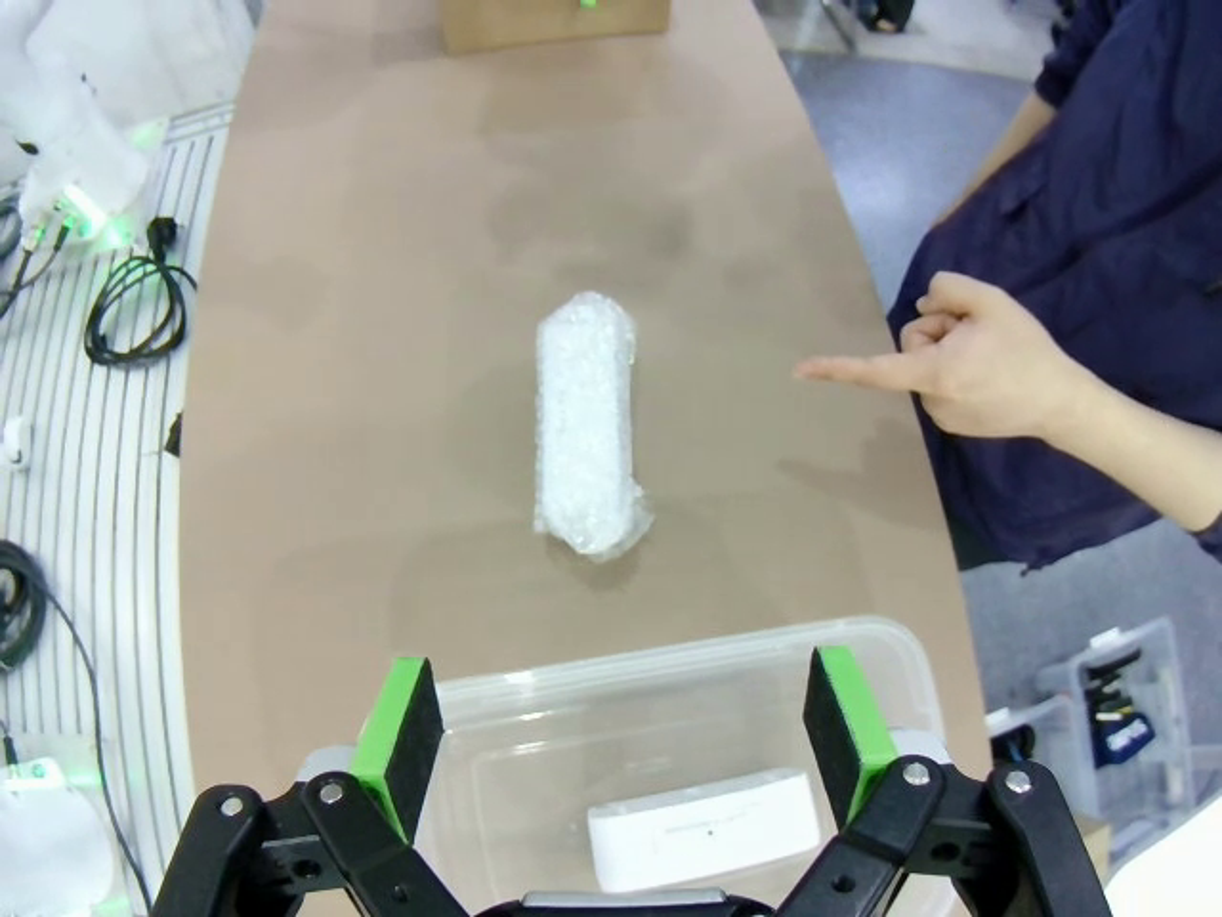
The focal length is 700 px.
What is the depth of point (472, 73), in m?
0.625
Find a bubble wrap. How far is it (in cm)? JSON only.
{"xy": [587, 495], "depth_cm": 41.4}
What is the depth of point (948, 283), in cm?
37.5
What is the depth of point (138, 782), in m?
0.531
